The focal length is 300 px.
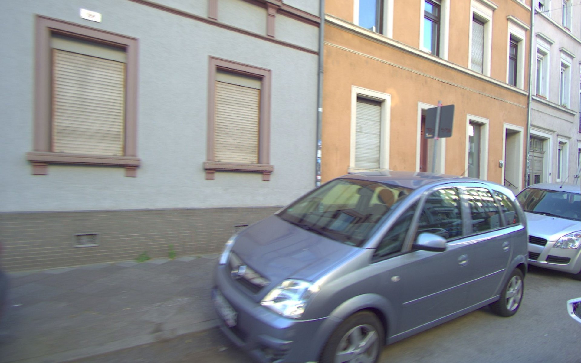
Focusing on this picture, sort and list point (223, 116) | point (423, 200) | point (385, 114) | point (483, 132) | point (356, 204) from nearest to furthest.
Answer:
point (423, 200)
point (356, 204)
point (223, 116)
point (385, 114)
point (483, 132)

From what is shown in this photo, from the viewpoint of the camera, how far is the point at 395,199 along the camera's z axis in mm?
2596

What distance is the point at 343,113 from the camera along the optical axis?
7195mm

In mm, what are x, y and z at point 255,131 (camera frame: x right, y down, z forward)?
(-777, -1045, 6208)

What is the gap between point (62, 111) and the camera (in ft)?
14.8

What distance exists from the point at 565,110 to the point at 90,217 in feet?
62.3

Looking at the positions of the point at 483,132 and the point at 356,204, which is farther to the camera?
the point at 483,132

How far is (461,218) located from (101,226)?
16.1 feet

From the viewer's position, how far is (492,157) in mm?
10921

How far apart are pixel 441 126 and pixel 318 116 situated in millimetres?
2510

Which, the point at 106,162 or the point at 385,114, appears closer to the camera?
the point at 106,162

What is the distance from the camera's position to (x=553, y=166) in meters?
14.6

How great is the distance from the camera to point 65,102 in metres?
4.55

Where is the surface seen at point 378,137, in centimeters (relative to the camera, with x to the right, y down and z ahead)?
(232, -120, 804)

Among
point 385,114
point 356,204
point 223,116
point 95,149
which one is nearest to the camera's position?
point 356,204

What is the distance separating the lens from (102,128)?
483cm

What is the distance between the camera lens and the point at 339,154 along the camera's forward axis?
7.18m

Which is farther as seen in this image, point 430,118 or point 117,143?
point 430,118

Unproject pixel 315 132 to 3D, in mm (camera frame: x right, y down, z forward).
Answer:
(517, -1107, 6652)

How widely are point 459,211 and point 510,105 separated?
11.3 meters

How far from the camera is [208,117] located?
18.2 ft

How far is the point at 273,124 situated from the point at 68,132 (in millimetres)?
3482

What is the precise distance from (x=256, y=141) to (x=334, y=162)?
1.98 m
